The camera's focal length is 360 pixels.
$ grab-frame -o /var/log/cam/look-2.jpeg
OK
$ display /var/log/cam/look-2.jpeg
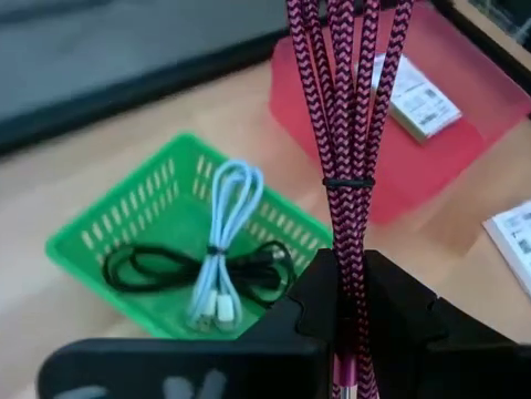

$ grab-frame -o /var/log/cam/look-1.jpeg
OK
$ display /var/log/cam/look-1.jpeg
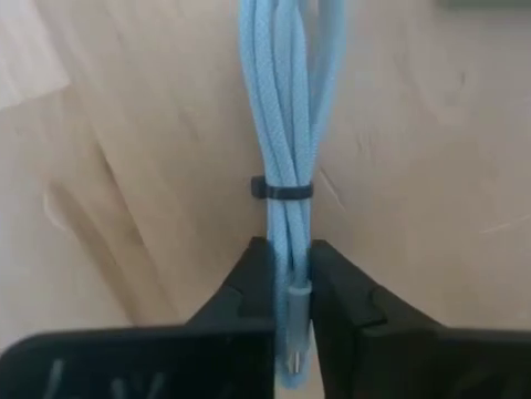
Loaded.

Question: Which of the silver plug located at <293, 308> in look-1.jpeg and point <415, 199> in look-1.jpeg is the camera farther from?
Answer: My answer is point <415, 199> in look-1.jpeg.

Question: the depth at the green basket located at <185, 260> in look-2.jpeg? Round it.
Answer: 25cm.

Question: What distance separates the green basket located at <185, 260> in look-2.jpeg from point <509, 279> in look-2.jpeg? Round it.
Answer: I get 30cm.

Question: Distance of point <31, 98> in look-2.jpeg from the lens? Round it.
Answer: Depth: 29cm.

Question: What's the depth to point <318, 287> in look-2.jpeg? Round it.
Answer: I'd estimate 8cm.

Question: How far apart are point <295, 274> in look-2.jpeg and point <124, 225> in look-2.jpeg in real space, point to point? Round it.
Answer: Close to 12cm.

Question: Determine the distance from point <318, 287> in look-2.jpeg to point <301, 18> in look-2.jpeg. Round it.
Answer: About 7cm.

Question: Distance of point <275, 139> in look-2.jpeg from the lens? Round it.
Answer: Depth: 34cm.

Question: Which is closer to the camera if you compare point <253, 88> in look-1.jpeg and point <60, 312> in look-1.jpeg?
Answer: Point <253, 88> in look-1.jpeg, by the look of it.

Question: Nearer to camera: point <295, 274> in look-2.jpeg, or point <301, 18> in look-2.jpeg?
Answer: It's point <301, 18> in look-2.jpeg.

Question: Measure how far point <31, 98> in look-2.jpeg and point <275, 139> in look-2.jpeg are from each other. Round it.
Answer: It comes to 19cm.

